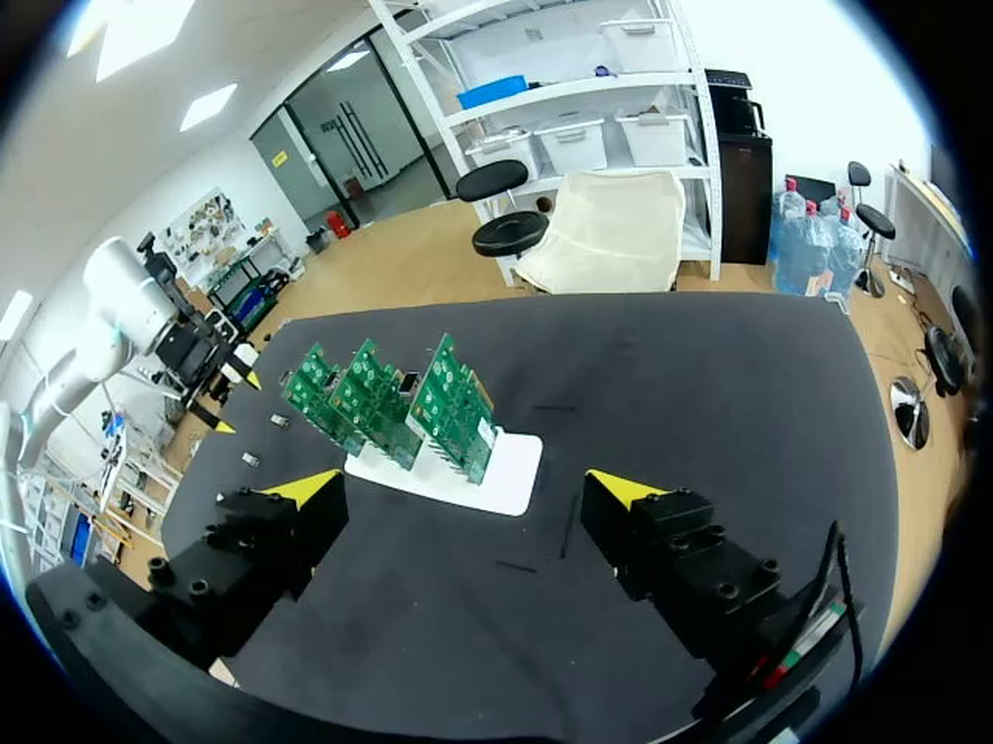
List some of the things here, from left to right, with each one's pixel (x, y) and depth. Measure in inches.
green circuit board: [307, 388], 10.8 in
green circuit board: [374, 396], 10.1 in
green circuit board: [450, 408], 8.7 in
blue plastic tray: [500, 89], 38.0 in
white plastic stand: [506, 487], 10.8 in
clear plastic storage bin: [511, 143], 45.0 in
black round stool: [511, 233], 45.5 in
clear plastic storage bin: [571, 140], 41.7 in
beige cloth chair: [605, 233], 42.2 in
clear plastic storage bin: [653, 138], 36.1 in

